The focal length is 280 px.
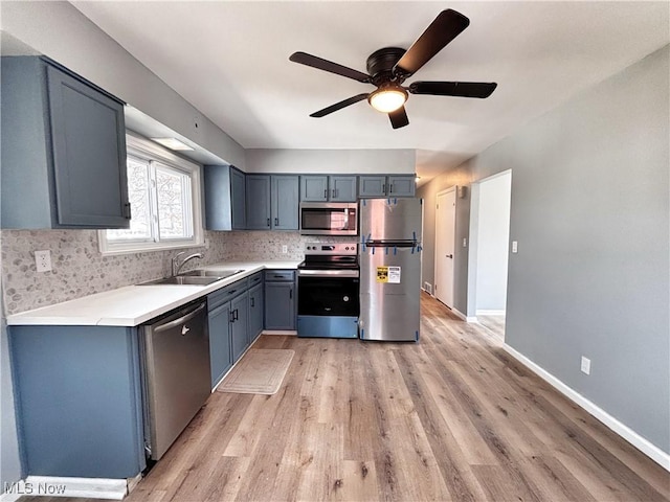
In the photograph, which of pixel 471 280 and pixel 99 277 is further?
pixel 471 280

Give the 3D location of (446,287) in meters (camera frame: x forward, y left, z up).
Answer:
(4.96, -1.98, -0.64)

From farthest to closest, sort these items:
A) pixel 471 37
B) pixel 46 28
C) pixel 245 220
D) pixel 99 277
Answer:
pixel 245 220, pixel 99 277, pixel 471 37, pixel 46 28

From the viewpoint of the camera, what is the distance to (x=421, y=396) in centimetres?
228

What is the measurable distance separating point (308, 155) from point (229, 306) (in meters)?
2.30

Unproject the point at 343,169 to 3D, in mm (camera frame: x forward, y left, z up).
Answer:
(3812, -121, 1107)

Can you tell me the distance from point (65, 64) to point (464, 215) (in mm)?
4345

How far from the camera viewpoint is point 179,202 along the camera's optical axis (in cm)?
299

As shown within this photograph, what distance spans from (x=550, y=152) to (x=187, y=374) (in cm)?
340

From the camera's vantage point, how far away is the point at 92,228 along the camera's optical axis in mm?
1495

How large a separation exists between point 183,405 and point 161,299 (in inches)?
27.4

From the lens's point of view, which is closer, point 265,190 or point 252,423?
point 252,423

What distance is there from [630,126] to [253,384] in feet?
11.0

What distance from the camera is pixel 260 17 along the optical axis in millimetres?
1436

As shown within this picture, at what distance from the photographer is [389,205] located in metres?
3.26

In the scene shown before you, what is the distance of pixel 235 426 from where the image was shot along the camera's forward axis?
1917 mm

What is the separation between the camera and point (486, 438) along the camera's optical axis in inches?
71.1

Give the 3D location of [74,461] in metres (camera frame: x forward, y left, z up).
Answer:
(1.43, 1.33, -1.08)

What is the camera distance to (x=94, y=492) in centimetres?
143

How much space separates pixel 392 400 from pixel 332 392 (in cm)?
49

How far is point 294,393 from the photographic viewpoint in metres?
2.30

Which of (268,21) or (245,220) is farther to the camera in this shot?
(245,220)

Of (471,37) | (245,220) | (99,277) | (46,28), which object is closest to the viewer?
(46,28)
